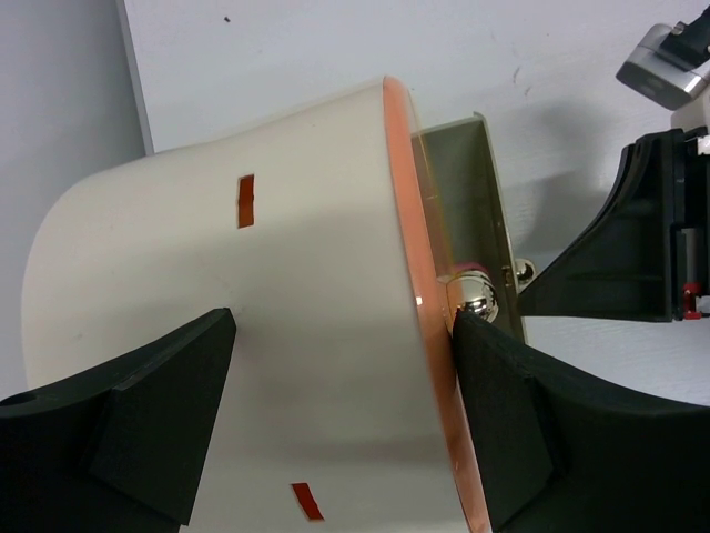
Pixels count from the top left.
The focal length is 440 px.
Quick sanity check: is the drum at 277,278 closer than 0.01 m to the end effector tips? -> No.
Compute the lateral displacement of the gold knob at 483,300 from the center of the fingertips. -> Right 0.055 m.
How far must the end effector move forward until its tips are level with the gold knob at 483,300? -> 0.016 m.
